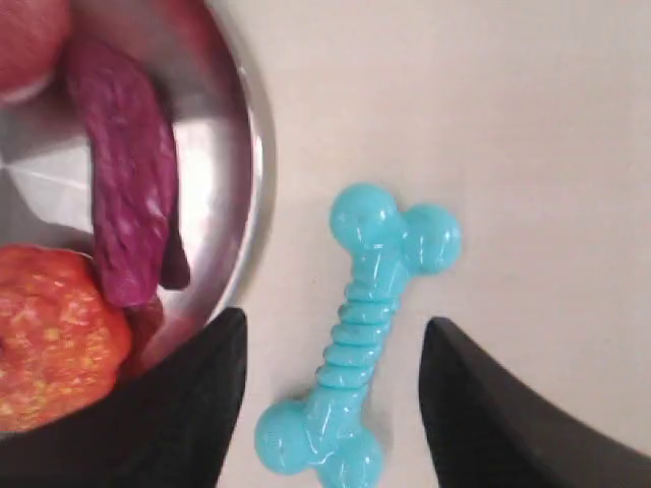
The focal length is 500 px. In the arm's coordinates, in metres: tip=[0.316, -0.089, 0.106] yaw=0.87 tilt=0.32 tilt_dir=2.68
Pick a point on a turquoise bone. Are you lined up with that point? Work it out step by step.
Turquoise bone: pixel (358, 342)
Going straight down, the gripper lands at: (342, 279)
Error right in the picture ≈ 0.009 m
Error up in the picture ≈ -0.024 m
Picture right, in the arm's axes = (cos(yaw), sin(yaw)) = (cos(0.87), sin(0.87)) = (0.645, 0.764)
Picture up, in the arm's axes = (-sin(yaw), cos(yaw)) = (-0.764, 0.645)
Move = error right · picture right + error up · picture up = 0.009 · (0.645, 0.764) + (-0.024) · (-0.764, 0.645) = (0.024, -0.009) m
New position = tip + move = (0.316, -0.089) + (0.024, -0.009) = (0.340, -0.098) m
Length of the move = √(0.024² + (-0.009)²) = 0.026 m
Lined up (within 0.02 m)? 0.026 ≥ 0.02, so no
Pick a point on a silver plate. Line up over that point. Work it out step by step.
Silver plate: pixel (249, 151)
Going straight down, the gripper lands at: (342, 279)
Error right in the picture ≈ -0.046 m
Error up in the picture ≈ 0.063 m
Picture right, in the arm's axes = (cos(yaw), sin(yaw)) = (cos(0.87), sin(0.87)) = (0.645, 0.764)
Picture up, in the arm's axes = (-sin(yaw), cos(yaw)) = (-0.764, 0.645)
Move = error right · picture right + error up · picture up = -0.046 · (0.645, 0.764) + 0.063 · (-0.764, 0.645) = (-0.078, 0.005) m
New position = tip + move = (0.316, -0.089) + (-0.078, 0.005) = (0.238, -0.084) m
Length of the move = √((-0.078)² + 0.005²) = 0.078 m
Lined up before the move (within 0.02 m)? 0.078 ≥ 0.02, so no
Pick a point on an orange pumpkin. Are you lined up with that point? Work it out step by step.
Orange pumpkin: pixel (46, 342)
Going straight down, the gripper lands at: (342, 279)
Error right in the picture ≈ -0.118 m
Error up in the picture ≈ -0.020 m
Picture right, in the arm's axes = (cos(yaw), sin(yaw)) = (cos(0.87), sin(0.87)) = (0.645, 0.764)
Picture up, in the arm's axes = (-sin(yaw), cos(yaw)) = (-0.764, 0.645)
Move = error right · picture right + error up · picture up = -0.118 · (0.645, 0.764) + (-0.020) · (-0.764, 0.645) = (-0.061, -0.103) m
New position = tip + move = (0.316, -0.089) + (-0.061, -0.103) = (0.255, -0.192) m
Length of the move = √((-0.061)² + (-0.103)²) = 0.120 m
Lined up (within 0.02 m)? 0.120 ≥ 0.02, so no
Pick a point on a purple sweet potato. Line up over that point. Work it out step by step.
Purple sweet potato: pixel (123, 172)
Going straight down, the gripper lands at: (342, 279)
Error right in the picture ≈ -0.095 m
Error up in the picture ≈ 0.049 m
Picture right, in the arm's axes = (cos(yaw), sin(yaw)) = (cos(0.87), sin(0.87)) = (0.645, 0.764)
Picture up, in the arm's axes = (-sin(yaw), cos(yaw)) = (-0.764, 0.645)
Move = error right · picture right + error up · picture up = -0.095 · (0.645, 0.764) + 0.049 · (-0.764, 0.645) = (-0.099, -0.041) m
New position = tip + move = (0.316, -0.089) + (-0.099, -0.041) = (0.217, -0.130) m
Length of the move = √((-0.099)² + (-0.041)²) = 0.107 m
Lined up before the move (within 0.02 m)? 0.107 ≥ 0.02, so no
